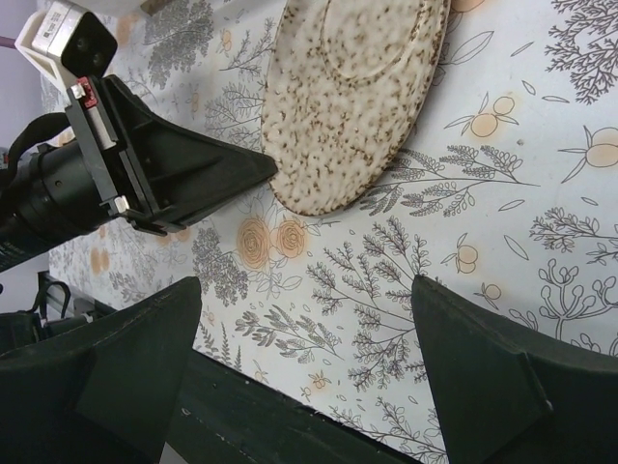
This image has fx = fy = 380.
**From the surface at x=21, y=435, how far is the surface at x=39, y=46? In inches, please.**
10.1 inches.

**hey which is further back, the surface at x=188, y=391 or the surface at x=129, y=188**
The surface at x=188, y=391.

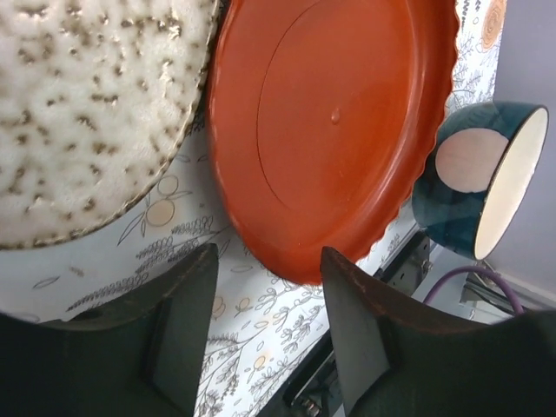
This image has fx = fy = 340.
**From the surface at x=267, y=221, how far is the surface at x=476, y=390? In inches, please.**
4.9 inches.

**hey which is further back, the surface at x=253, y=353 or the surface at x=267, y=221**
The surface at x=253, y=353.

